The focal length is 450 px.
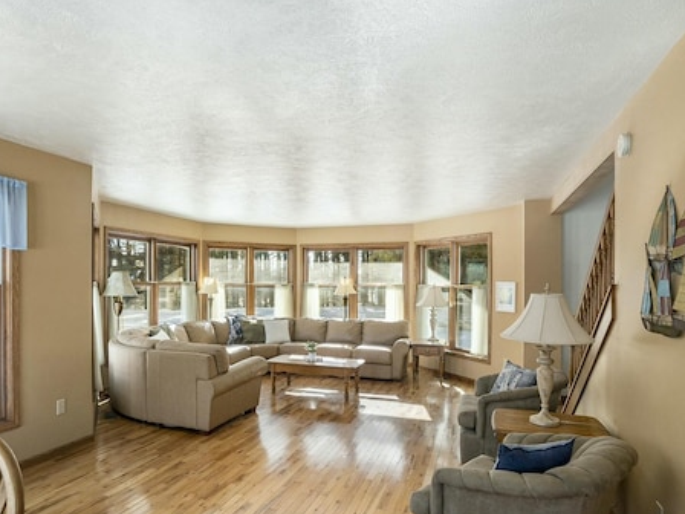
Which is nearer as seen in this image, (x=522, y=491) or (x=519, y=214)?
(x=522, y=491)

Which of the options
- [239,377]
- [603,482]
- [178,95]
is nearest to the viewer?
[603,482]

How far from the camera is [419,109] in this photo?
2.77 m

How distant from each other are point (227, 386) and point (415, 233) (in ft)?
14.9

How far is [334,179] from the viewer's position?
181 inches

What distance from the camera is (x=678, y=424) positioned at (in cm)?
191

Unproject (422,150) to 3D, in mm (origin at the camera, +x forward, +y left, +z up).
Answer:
(3624, -634, 842)

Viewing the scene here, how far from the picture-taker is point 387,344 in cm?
723

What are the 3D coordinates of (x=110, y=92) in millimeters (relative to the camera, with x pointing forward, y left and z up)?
(2517, 1307, 921)

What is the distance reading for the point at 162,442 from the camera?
405 cm

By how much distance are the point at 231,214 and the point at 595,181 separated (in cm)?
498

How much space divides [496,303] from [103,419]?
17.1 ft

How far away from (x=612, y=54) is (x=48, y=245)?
4.08 meters

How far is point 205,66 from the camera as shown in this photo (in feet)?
7.24

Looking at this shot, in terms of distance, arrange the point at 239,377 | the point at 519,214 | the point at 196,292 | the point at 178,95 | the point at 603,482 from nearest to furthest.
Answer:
1. the point at 603,482
2. the point at 178,95
3. the point at 239,377
4. the point at 519,214
5. the point at 196,292

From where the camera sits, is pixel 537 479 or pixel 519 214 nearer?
pixel 537 479

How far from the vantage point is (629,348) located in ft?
8.25

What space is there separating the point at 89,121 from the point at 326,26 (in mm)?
1948

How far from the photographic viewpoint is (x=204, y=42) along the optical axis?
6.50 feet

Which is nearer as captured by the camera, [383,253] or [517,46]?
[517,46]

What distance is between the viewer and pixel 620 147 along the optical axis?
8.76 ft

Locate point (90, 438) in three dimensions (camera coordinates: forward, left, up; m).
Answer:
(4.01, 2.33, -1.68)

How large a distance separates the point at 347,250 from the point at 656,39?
6523mm
